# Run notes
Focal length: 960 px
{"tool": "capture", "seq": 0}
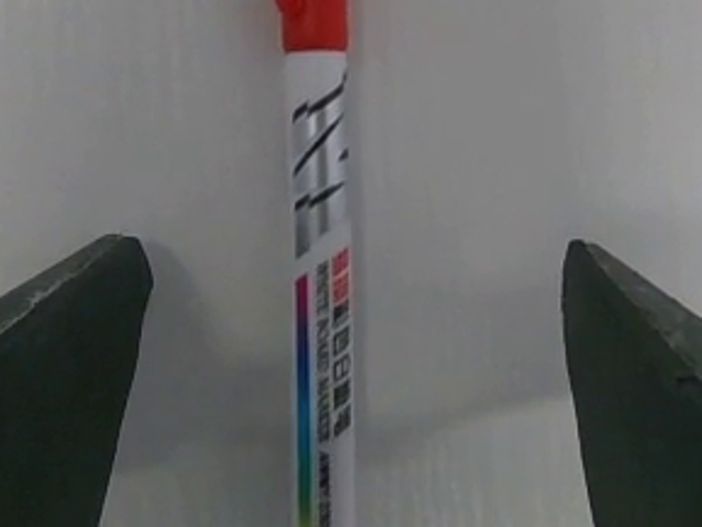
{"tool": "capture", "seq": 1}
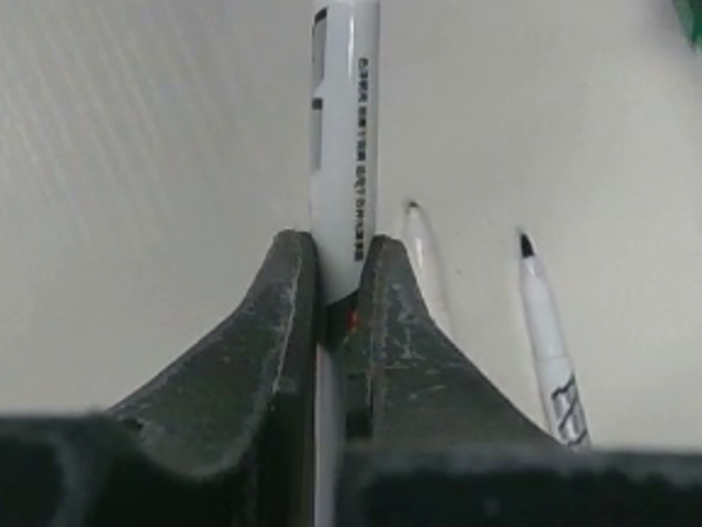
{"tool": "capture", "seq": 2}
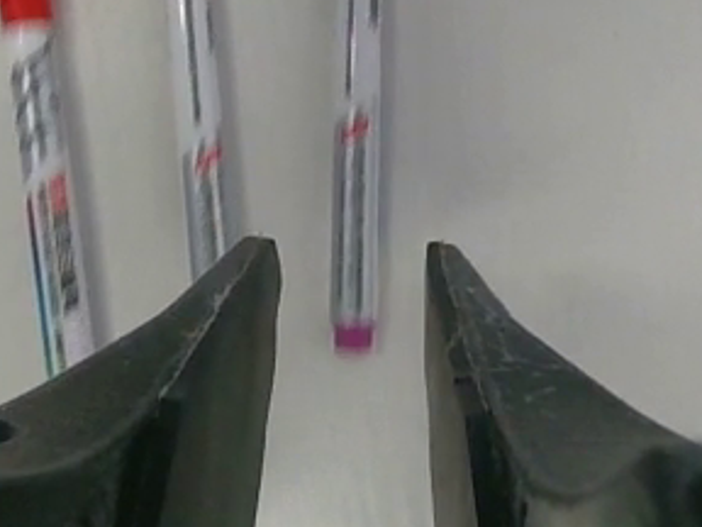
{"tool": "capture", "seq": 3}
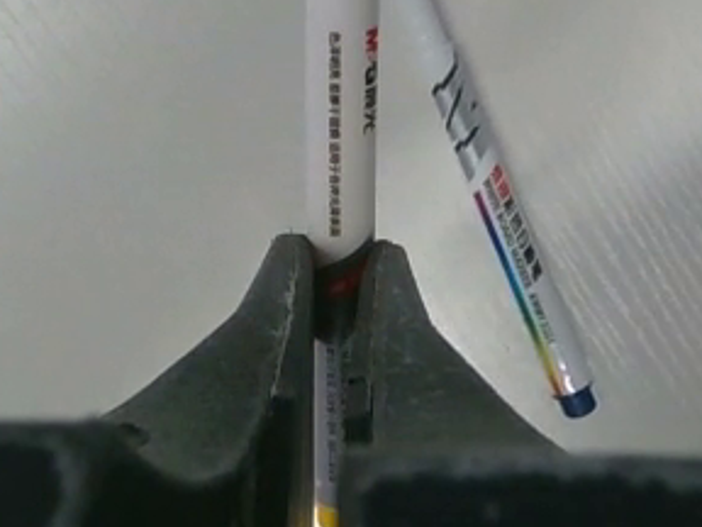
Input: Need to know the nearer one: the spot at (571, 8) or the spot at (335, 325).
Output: the spot at (335, 325)
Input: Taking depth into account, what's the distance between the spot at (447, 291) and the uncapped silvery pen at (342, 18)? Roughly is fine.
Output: 0.13 m
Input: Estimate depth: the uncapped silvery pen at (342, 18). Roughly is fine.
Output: 0.12 m
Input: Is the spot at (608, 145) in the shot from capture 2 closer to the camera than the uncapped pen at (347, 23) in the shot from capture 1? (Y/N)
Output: N
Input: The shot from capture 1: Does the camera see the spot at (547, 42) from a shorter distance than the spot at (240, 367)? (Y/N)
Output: N
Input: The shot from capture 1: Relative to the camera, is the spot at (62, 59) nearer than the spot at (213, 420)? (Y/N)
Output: N
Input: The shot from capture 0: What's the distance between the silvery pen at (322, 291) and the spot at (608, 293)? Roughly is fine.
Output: 0.05 m
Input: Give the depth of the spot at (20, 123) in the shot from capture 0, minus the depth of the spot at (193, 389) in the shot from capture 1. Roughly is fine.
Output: 0.06 m
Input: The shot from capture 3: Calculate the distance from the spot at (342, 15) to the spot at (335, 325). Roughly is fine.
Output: 0.04 m
